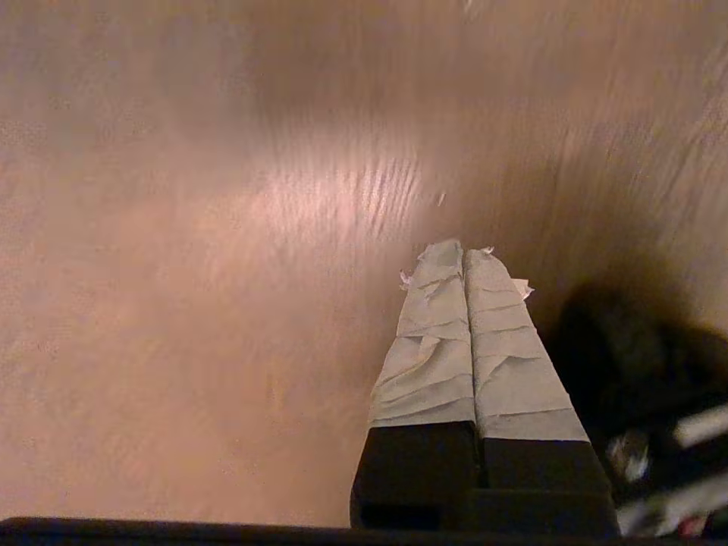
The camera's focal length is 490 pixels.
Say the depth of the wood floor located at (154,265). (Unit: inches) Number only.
16.7

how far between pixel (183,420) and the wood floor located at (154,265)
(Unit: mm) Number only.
217

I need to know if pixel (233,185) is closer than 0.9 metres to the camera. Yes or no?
Yes.

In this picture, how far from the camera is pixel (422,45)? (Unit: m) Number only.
0.362

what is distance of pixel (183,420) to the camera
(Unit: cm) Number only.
56.0

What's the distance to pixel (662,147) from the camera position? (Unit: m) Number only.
0.493

